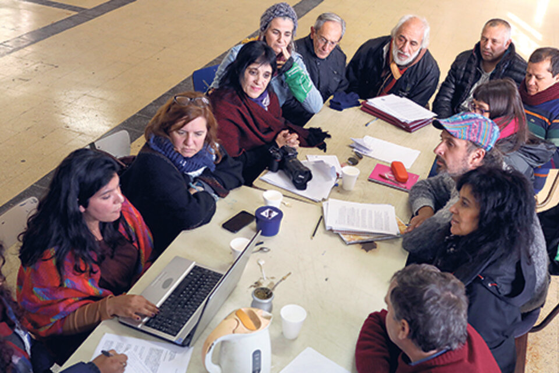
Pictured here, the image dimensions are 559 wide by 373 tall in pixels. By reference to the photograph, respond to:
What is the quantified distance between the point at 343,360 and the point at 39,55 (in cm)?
552

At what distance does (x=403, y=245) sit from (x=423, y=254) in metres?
0.10

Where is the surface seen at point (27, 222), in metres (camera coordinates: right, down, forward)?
(-1.01, 0.14, 1.76)

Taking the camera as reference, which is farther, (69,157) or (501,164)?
(501,164)

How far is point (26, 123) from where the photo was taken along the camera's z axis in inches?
164

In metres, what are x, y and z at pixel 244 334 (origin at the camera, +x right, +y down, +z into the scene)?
(-0.10, 0.42, 1.25)

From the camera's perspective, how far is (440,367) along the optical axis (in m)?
1.29

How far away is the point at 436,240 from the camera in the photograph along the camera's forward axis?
6.52 ft

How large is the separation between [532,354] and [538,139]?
1349 mm

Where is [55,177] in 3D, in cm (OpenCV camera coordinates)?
(-86, -3, 169)

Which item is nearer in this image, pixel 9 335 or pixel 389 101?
pixel 9 335

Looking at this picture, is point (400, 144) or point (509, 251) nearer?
point (509, 251)

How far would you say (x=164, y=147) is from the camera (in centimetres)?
221

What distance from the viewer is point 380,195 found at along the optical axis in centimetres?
246

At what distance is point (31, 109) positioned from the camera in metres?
4.38

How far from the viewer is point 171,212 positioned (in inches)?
82.9

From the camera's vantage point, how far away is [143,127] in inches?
170

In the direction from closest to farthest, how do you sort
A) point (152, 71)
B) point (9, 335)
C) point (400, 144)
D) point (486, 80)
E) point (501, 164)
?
point (9, 335) < point (501, 164) < point (400, 144) < point (486, 80) < point (152, 71)

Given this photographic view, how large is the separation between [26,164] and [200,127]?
85.4 inches

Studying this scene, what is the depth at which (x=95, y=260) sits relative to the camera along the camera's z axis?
1813mm

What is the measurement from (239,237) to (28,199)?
0.99 metres

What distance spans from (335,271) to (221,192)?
0.79m

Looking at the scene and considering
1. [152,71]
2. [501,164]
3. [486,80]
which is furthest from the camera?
[152,71]
